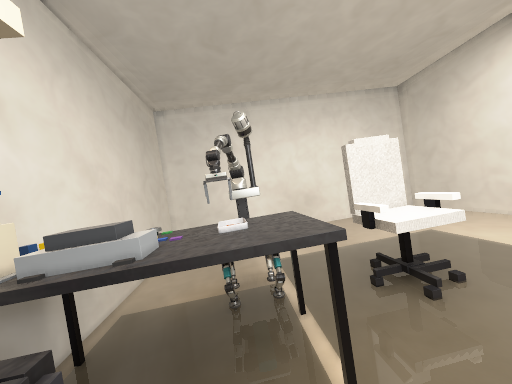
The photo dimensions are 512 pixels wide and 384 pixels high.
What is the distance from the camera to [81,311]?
5.101 ft

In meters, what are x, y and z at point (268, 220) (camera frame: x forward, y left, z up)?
(1.240, -0.077, -0.175)

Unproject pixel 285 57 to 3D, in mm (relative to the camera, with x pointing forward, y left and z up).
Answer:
(2844, -416, 1895)

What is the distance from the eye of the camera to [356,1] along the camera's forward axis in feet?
6.864

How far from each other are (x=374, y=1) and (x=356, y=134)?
2542mm

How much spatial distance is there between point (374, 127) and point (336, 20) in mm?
2744

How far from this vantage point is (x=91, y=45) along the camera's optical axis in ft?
7.006

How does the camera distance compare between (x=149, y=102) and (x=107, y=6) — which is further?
(x=149, y=102)

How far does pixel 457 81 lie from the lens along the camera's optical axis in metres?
3.331

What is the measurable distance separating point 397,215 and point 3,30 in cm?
230.6

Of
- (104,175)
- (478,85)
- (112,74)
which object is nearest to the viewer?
(104,175)

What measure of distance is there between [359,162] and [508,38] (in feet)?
10.102

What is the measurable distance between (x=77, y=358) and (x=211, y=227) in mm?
1181

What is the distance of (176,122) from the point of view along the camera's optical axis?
3.948 meters

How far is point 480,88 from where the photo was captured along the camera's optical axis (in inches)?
120.22

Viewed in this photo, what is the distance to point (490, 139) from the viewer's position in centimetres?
303.0

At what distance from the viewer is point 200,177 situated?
400.4 centimetres

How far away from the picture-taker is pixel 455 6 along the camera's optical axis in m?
2.372

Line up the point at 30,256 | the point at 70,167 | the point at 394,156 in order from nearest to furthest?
1. the point at 30,256
2. the point at 70,167
3. the point at 394,156

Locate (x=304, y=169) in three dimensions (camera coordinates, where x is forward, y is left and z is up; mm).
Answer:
(4242, -1019, 473)

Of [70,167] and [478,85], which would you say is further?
[478,85]

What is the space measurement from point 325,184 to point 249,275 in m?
2.797

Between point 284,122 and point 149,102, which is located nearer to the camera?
point 149,102
